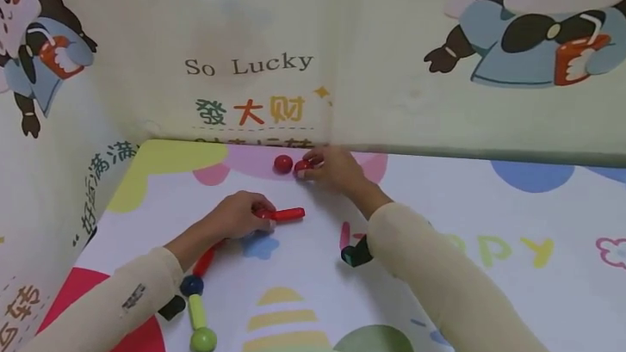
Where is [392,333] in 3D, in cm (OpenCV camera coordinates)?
(10.2, 22.9, 54.6)

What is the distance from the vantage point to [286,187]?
2.285 feet

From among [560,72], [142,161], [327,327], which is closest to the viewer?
[327,327]

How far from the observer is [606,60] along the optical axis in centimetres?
62.7

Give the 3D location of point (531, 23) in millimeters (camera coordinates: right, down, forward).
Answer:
(296, -232, 581)

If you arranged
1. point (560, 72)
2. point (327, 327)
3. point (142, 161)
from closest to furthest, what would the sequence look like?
point (327, 327), point (560, 72), point (142, 161)

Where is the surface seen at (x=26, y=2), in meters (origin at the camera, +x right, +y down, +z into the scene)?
(-0.443, -0.300, 0.558)

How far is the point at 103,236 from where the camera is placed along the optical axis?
0.634m

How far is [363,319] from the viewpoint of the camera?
55.3 centimetres

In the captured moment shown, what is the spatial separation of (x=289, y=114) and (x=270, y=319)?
395 mm

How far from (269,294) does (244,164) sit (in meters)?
0.272

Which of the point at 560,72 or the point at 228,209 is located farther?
the point at 560,72

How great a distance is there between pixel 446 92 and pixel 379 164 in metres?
0.169

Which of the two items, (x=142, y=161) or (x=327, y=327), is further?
(x=142, y=161)

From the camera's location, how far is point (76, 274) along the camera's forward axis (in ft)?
1.941

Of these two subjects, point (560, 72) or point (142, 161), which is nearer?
point (560, 72)

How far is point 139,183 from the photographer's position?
694 millimetres

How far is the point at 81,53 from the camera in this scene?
0.653m

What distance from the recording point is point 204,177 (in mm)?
714

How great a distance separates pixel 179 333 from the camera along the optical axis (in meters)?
0.530

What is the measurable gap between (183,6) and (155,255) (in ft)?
1.302

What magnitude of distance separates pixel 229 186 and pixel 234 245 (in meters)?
0.133

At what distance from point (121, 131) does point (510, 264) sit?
0.769 meters
